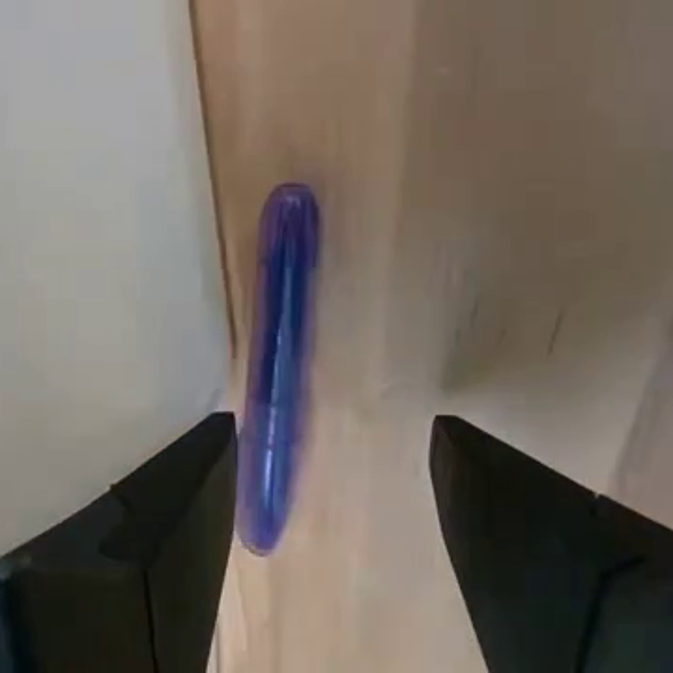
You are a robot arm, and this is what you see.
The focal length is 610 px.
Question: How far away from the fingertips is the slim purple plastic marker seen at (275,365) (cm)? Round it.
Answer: The fingertips are 2 centimetres from the slim purple plastic marker seen at (275,365).

